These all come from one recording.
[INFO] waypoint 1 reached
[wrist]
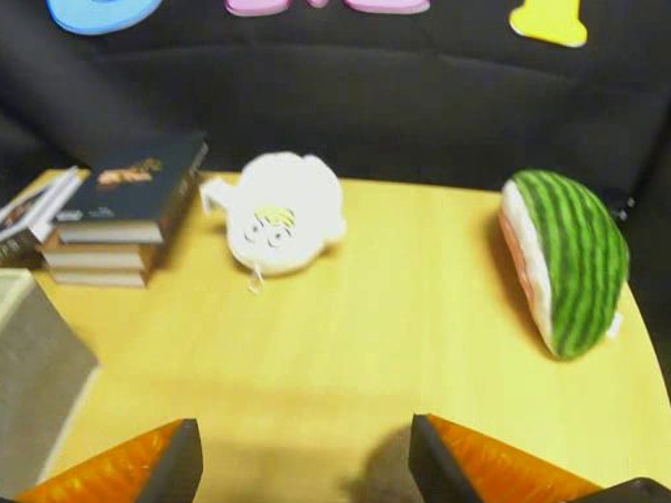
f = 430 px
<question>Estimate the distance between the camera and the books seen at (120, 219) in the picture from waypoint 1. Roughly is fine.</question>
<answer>478 mm</answer>
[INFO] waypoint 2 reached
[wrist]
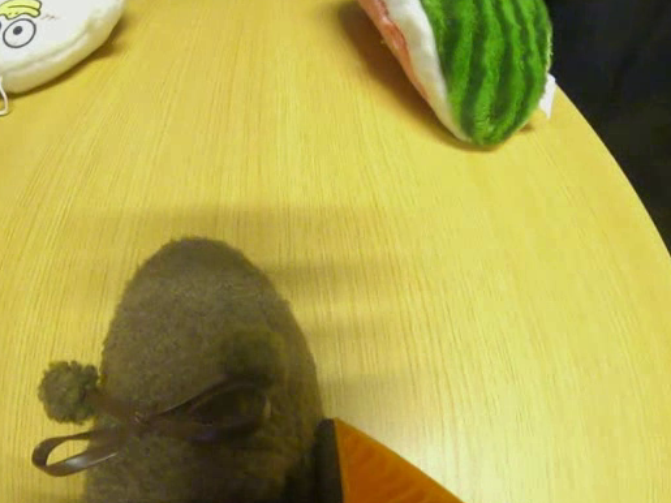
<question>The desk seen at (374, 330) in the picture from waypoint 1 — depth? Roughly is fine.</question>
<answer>485 mm</answer>
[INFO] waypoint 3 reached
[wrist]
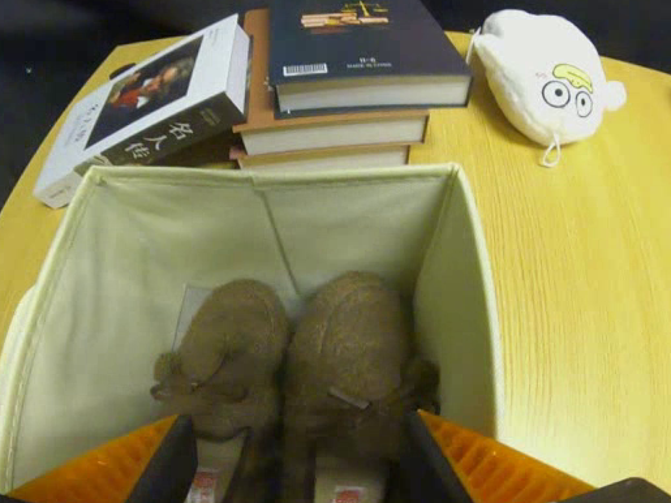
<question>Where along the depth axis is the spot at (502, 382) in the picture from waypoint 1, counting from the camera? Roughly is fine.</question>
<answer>414 mm</answer>
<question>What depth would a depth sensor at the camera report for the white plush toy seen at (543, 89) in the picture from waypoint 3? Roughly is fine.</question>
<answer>366 mm</answer>
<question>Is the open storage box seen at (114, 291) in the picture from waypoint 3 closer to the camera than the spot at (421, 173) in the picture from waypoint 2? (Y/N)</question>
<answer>Y</answer>
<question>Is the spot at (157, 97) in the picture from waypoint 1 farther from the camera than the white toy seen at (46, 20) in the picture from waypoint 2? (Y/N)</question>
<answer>Y</answer>
